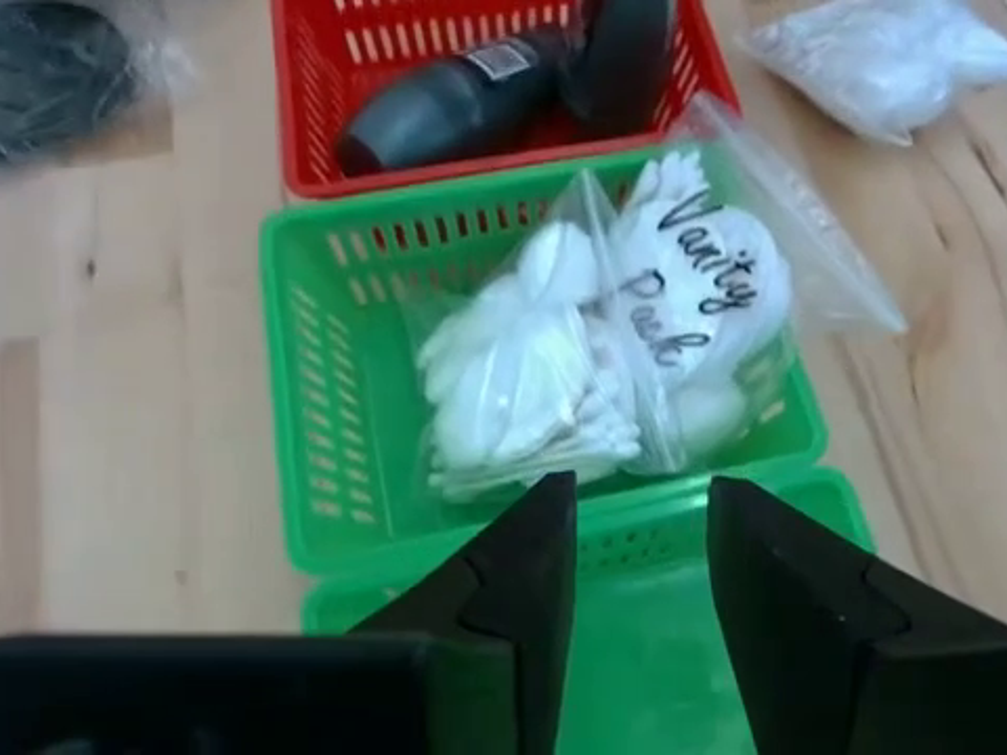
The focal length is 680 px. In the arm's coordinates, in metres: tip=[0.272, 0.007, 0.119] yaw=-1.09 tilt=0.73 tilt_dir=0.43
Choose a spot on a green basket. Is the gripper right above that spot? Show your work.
Green basket: pixel (363, 250)
Going straight down, the gripper lands at: (596, 567)
Error right in the picture: about -0.078 m
Error up in the picture: about 0.103 m
Picture right, in the arm's axes = (cos(yaw), sin(yaw)) = (cos(-1.09), sin(-1.09)) = (0.462, -0.887)
Picture up, in the arm's axes = (-sin(yaw), cos(yaw)) = (0.887, 0.462)
Move = error right * picture right + error up * picture up = -0.078 * (0.462, -0.887) + 0.103 * (0.887, 0.462) = (0.055, 0.117) m
Target = tip + move = (0.272, 0.007) + (0.055, 0.117) = (0.327, 0.124) m
Length of the move = sqrt(0.055^2 + 0.117^2) = 0.129 m
Lined up (within 0.02 m)? 0.129 >= 0.02, so no
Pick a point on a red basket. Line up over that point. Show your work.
Red basket: pixel (351, 42)
Going straight down, the gripper lands at: (596, 567)
Error right in the picture: about -0.100 m
Error up in the picture: about 0.213 m
Picture right, in the arm's axes = (cos(yaw), sin(yaw)) = (cos(-1.09), sin(-1.09)) = (0.462, -0.887)
Picture up, in the arm's axes = (-sin(yaw), cos(yaw)) = (0.887, 0.462)
Move = error right * picture right + error up * picture up = -0.100 * (0.462, -0.887) + 0.213 * (0.887, 0.462) = (0.143, 0.187) m
Target = tip + move = (0.272, 0.007) + (0.143, 0.187) = (0.415, 0.194) m
Length of the move = sqrt(0.143^2 + 0.187^2) = 0.235 m
Lined up to begin with (within 0.02 m)? 0.235 >= 0.02, so no
